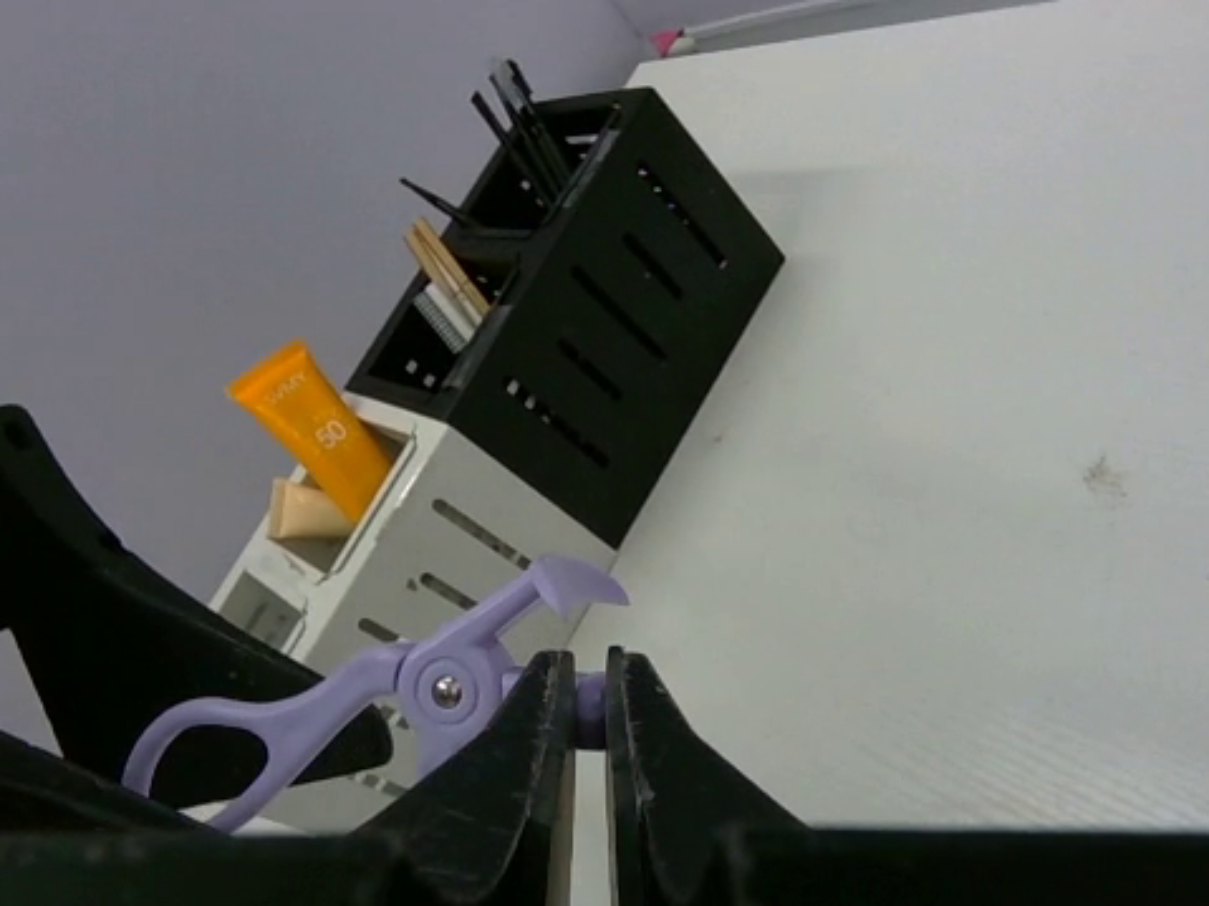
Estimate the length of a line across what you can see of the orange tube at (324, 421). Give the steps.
Real span ≈ 3.6 cm
Edge pixels: (293, 453), (345, 402)
Span in the image = √((345 - 293)² + (453 - 402)²) = 73 px
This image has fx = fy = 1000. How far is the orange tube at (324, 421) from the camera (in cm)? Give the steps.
Depth = focal length × real span / span in the image = 1000 × 3.6 / 73 = 49.3 cm
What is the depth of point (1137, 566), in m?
0.346
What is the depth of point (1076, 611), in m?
0.352
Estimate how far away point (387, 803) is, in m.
0.088
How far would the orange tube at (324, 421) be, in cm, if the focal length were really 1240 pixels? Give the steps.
Depth = focal length × real span / span in the image = 1240 × 3.6 / 73 = 61.2 cm
